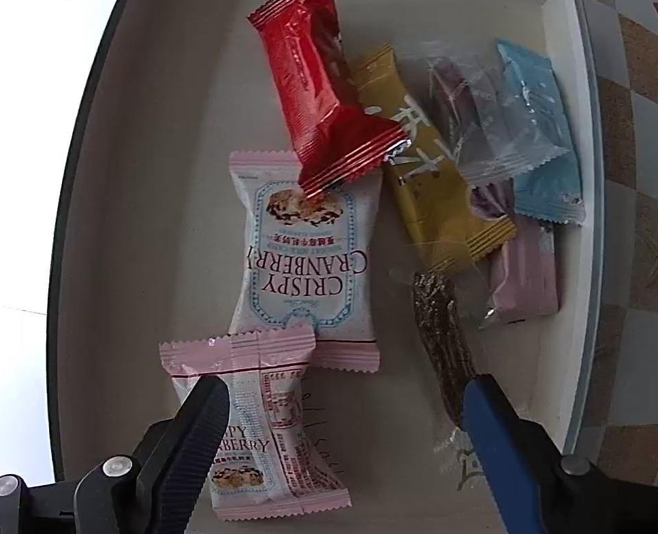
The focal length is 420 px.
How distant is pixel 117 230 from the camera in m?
0.162

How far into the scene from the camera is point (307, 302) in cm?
14.8

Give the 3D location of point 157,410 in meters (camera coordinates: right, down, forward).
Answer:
(-0.074, 0.061, 0.162)

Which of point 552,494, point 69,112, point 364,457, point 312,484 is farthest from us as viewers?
point 69,112

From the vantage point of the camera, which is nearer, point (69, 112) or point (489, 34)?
point (489, 34)

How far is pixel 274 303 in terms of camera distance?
0.482 ft

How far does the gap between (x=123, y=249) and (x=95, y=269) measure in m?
0.016

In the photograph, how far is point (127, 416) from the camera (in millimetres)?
161

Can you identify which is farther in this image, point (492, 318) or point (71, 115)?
point (71, 115)

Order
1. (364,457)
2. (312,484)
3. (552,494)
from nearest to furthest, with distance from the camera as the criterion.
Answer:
(552,494) < (312,484) < (364,457)

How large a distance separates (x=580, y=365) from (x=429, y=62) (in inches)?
5.61

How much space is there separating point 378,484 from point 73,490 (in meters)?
0.137

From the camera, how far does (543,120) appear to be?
0.160 metres

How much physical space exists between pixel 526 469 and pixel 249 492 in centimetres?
11.8

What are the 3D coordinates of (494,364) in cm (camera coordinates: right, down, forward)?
(7.4, 4.4, 17.5)

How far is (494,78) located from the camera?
0.521 feet

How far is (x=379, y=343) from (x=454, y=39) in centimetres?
14.8

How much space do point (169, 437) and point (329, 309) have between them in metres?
0.079

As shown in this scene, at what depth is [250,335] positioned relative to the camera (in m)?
0.149

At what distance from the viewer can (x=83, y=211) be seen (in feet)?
0.473

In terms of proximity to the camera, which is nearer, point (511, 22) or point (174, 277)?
point (174, 277)

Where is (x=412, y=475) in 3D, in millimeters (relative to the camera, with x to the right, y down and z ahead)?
(37, 94, 170)

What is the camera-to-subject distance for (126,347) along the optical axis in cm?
16.1
